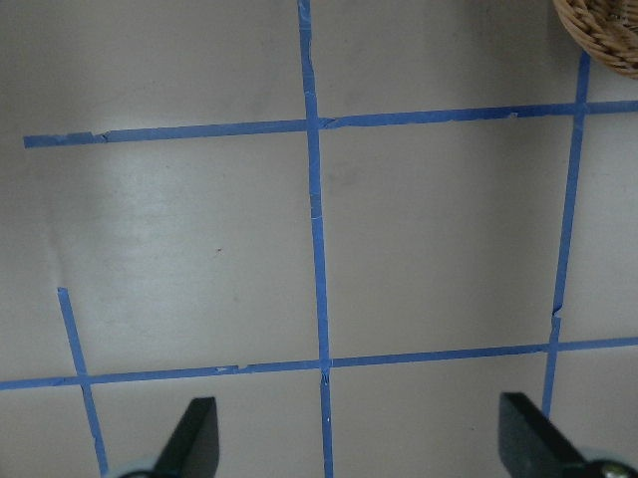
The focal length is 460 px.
Q: Is the point at 354,283 nearer the camera than the point at 430,55, or is it the reverse?
1. the point at 354,283 2. the point at 430,55
A: 2
Q: the depth at the point at 531,53?
1. 39.0 centimetres 2. 22.4 centimetres
A: 1
Q: Measure the straight-line distance from the point at 131,258 to the point at 354,283.
1. 9.8 centimetres 2. 21.1 centimetres
A: 2
Q: Work out how far the point at 149,247 is from the point at 430,55.
1. 19.6 centimetres 2. 71.2 centimetres 3. 30.1 centimetres 4. 46.3 centimetres
A: 3
Q: Compute the depth of the point at 131,258 in camera coordinates.
1. 28.0 centimetres 2. 66.8 centimetres 3. 43.2 centimetres
A: 3
